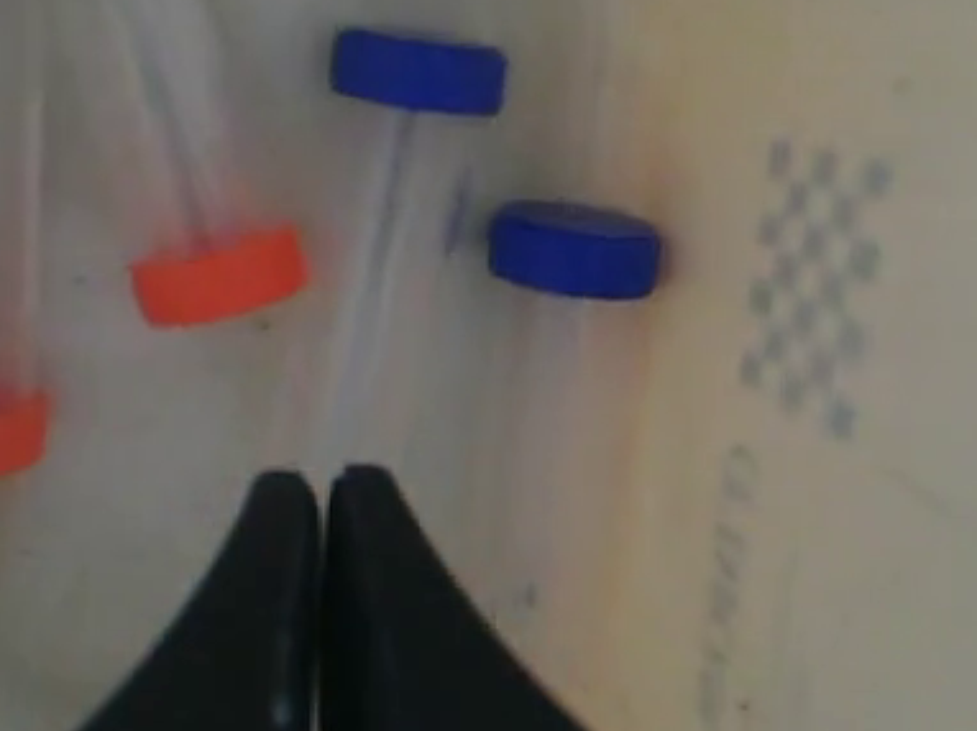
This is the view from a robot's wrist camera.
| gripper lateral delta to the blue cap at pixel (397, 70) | right 0.6 inches |
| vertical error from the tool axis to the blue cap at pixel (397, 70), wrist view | up 0.6 inches |
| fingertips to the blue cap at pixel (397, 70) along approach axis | 5.7 inches |
